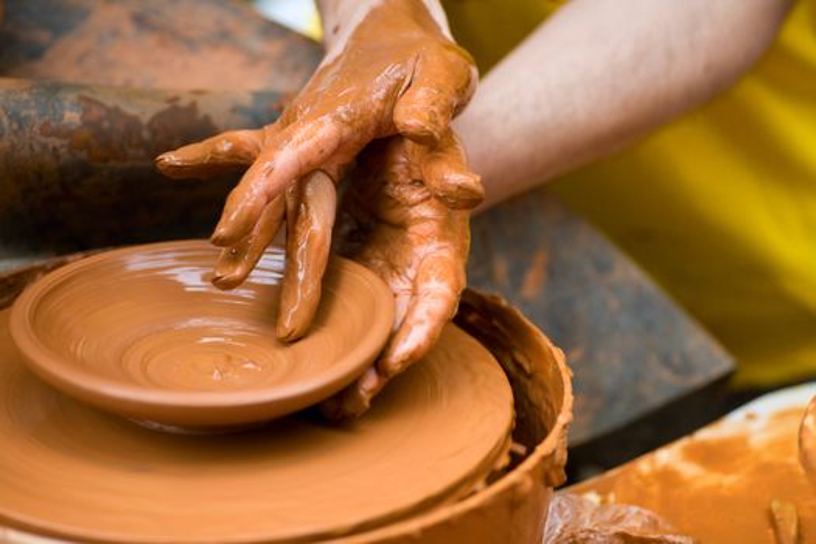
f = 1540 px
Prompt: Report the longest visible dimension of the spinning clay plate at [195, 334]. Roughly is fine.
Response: 18cm

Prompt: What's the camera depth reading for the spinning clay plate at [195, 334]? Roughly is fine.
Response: 79cm

